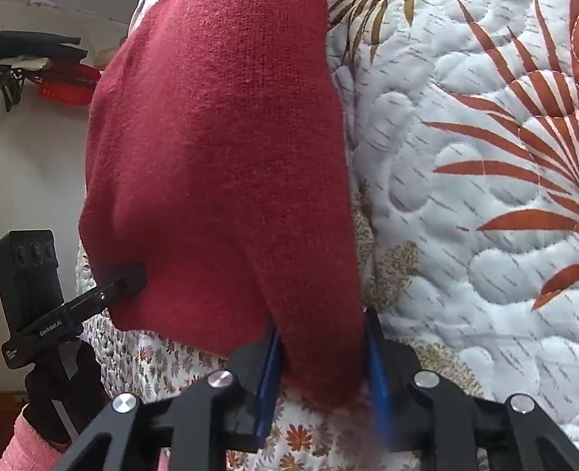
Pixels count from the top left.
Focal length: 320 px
Operator: Pick the nearer of the surface at (235, 261) and the surface at (527, 276).
Robot: the surface at (527, 276)
Operator: Looking at this photo, what's the depth of the surface at (303, 21)?
Robot: 0.098 m
Operator: Can you tell how far the surface at (434, 376) is from the camera?
Robot: 0.072 m
Operator: Range to the surface at (143, 38)?
Robot: 0.193 m
